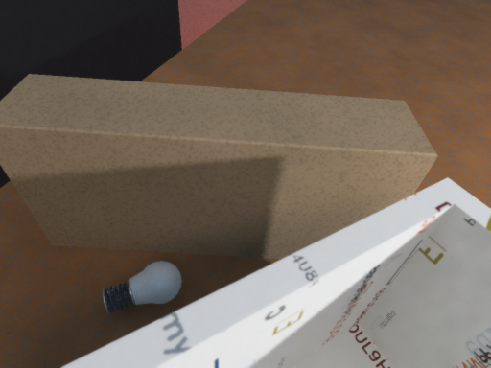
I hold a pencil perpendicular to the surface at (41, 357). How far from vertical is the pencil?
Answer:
~0°
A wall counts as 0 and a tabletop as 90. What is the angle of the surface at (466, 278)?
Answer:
~0°
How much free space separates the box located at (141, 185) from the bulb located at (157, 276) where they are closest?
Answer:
~14 millimeters
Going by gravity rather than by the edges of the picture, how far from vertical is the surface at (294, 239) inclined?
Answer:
~0°
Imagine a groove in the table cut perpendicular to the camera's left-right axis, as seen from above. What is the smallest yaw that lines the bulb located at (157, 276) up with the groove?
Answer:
~62°
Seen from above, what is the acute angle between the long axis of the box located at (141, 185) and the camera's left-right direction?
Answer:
~2°
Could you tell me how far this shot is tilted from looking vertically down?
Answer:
~45°
